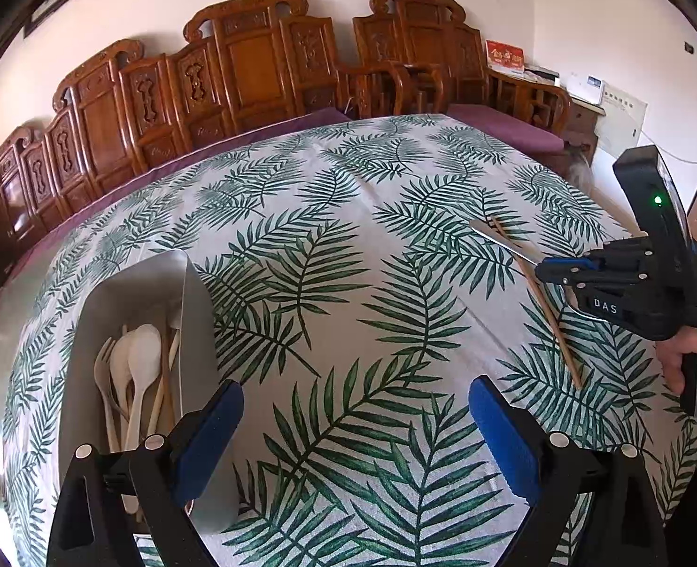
Input: Tell me the distance from the viewpoint to the chopstick located at (544, 304).
Output: 20.3 cm
Input: How far away does the grey utensil box located at (198, 328) sit from the point where this was shot?
Output: 18.0 cm
Input: camera to the leaf-print tablecloth located at (358, 272) distance pls
Output: 24.5 cm
